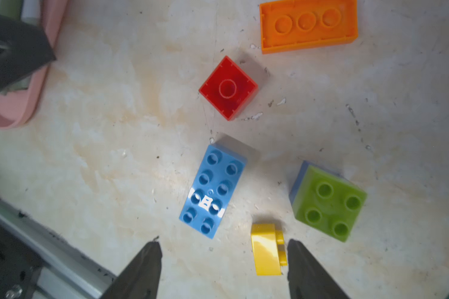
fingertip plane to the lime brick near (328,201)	2.9cm
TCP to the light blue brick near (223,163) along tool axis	6.5cm
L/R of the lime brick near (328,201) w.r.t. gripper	Right
